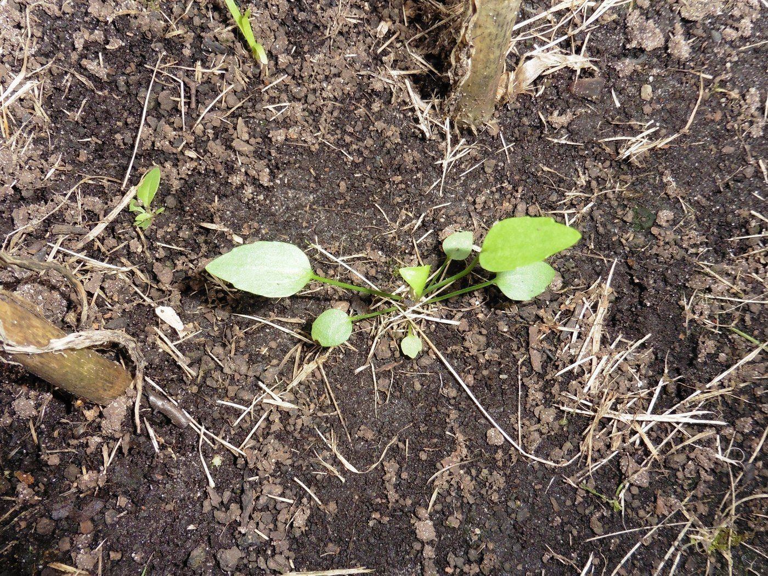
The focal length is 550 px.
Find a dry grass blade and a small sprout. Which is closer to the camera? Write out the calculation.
Dry grass blade: pixel (538, 70), depth ≈ 17.3 cm
Small sprout: pixel (495, 257), depth ≈ 13.8 cm
Compare the depths: 13.8 < 17.3
Answer: small sprout
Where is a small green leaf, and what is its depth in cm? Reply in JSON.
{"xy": [264, 269], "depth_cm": 14.3}
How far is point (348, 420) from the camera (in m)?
0.162
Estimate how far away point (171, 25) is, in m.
0.173
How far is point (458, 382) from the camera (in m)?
0.166
